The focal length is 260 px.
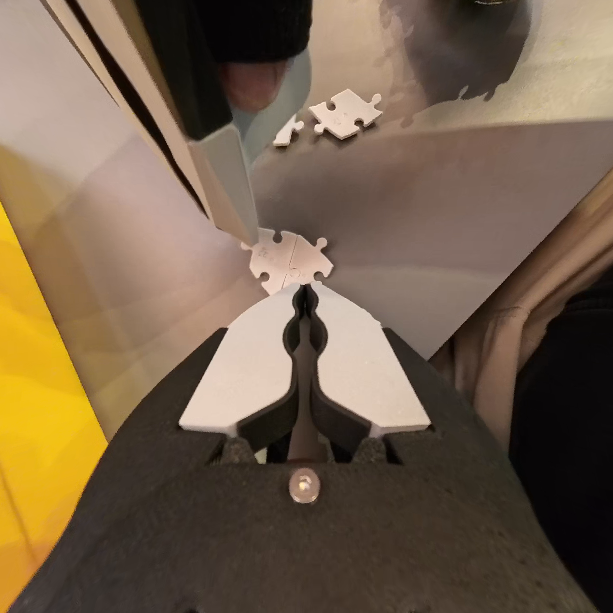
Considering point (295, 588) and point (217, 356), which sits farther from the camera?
point (217, 356)

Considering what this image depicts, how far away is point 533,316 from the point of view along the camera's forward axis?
16.0 centimetres

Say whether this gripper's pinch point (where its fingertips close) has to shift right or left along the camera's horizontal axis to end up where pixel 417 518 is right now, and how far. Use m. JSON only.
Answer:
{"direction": "right", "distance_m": 0.019}

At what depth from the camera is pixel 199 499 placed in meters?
0.047

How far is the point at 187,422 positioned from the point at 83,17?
0.362ft

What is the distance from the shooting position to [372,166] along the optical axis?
0.493 feet

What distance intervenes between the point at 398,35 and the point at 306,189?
11.0cm

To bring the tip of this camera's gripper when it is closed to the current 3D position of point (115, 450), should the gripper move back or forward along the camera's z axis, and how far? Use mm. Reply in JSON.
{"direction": "back", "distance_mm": 85}

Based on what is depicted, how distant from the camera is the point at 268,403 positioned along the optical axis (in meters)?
0.068

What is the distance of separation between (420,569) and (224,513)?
3.3cm

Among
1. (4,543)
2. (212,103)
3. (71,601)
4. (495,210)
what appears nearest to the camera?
(71,601)

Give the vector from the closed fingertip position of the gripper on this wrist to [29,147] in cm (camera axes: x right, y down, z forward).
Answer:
(-17.8, -9.2, 2.2)

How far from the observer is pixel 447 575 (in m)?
0.039

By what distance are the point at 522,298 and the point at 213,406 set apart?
7.17 inches

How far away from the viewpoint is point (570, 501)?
113mm

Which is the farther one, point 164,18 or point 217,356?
point 217,356

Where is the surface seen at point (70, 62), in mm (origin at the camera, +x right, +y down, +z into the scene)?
(-154, -160, 169)

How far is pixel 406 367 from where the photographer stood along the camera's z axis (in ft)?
0.258

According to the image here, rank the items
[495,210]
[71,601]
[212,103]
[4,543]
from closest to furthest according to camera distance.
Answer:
[71,601], [212,103], [4,543], [495,210]

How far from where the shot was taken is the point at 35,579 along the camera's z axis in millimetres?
41

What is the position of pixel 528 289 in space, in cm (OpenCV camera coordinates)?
(13.6, -1.1, 15.7)

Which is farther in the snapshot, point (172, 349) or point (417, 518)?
point (172, 349)

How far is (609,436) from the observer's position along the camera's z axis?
0.348ft

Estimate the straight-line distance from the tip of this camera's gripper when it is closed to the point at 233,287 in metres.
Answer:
0.043

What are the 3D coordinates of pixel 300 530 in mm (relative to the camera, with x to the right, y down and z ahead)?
(-1, 38, 43)

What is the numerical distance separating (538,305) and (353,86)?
176 mm

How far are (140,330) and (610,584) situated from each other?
0.761 feet
